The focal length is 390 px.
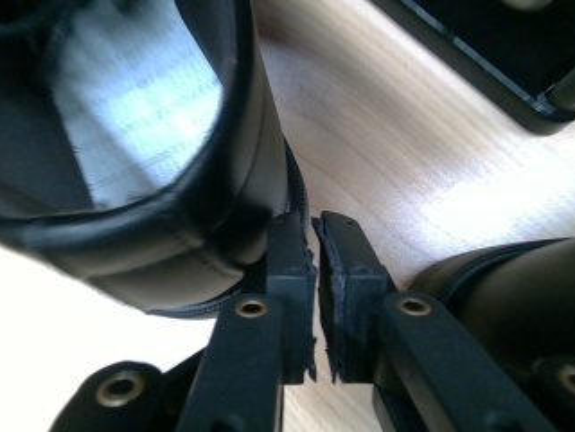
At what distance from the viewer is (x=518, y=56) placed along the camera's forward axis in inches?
6.27

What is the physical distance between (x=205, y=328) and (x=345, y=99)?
0.375 feet

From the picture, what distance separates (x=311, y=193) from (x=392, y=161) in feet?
0.121

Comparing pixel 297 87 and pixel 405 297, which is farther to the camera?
pixel 297 87

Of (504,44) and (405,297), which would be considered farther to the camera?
(504,44)

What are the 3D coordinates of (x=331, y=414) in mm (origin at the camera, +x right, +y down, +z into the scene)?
(17, 78, 153)

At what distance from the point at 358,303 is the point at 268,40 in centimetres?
14.2

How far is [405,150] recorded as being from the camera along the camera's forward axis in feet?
0.549

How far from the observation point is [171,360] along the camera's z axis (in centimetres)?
15.8

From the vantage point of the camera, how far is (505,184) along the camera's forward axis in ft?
0.537

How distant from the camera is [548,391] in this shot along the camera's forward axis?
0.054m

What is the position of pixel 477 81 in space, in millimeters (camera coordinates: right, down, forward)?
(79, -56, 165)

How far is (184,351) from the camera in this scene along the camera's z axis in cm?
15.8

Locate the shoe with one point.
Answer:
[132, 216]

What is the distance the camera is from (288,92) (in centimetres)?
17.3

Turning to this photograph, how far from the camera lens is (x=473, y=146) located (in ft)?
0.547

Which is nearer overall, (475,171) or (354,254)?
(354,254)

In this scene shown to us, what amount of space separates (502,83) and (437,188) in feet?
0.158
